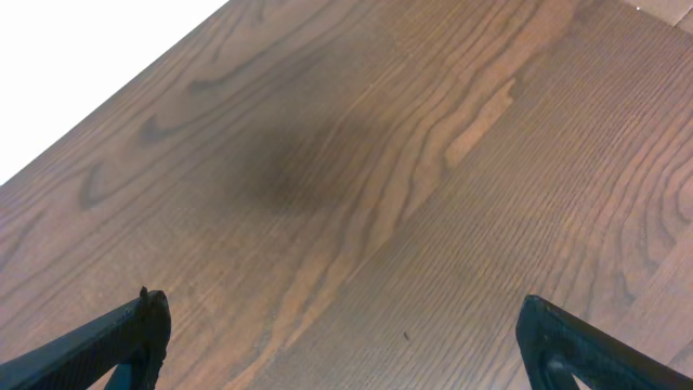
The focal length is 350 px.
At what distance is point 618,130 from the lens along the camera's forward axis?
330 mm

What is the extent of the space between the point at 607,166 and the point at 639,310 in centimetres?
12.6

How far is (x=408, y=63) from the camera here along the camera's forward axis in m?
0.38

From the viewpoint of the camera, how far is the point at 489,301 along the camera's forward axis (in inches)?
11.49

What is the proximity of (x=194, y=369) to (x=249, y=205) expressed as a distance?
151 millimetres

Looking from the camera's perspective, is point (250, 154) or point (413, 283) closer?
point (413, 283)

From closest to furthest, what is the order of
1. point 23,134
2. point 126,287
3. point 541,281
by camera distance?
point 541,281, point 126,287, point 23,134

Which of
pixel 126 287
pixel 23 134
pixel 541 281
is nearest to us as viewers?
pixel 541 281

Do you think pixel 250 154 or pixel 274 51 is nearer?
pixel 250 154

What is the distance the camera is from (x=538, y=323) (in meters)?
0.09

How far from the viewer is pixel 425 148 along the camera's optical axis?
0.35 metres

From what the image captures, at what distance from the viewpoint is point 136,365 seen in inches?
3.29

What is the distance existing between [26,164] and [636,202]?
2.010 feet

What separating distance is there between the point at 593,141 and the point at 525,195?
8.8 centimetres

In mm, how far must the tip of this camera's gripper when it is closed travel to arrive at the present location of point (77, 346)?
58

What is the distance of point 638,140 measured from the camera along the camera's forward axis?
0.33m

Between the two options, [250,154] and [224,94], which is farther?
[224,94]

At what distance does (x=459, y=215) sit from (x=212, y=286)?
235 mm

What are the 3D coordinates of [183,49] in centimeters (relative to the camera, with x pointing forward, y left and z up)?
(42.3, 19.4, 17.5)

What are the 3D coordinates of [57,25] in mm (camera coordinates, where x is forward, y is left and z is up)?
(316, 259, 153)

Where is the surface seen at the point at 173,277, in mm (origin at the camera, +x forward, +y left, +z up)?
(328, 159, -79)

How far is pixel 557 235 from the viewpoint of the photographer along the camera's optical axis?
0.30 metres

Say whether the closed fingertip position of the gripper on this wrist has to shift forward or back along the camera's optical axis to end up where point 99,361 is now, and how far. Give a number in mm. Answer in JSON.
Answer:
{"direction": "back", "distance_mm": 25}

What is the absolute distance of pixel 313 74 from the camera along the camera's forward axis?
391 millimetres

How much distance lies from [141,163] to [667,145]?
51.8 cm

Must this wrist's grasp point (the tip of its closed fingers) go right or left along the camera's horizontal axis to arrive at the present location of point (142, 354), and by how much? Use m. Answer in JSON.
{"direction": "left", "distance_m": 0.048}

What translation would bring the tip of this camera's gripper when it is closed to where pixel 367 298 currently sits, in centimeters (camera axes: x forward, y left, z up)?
(20.9, -2.1, -5.6)
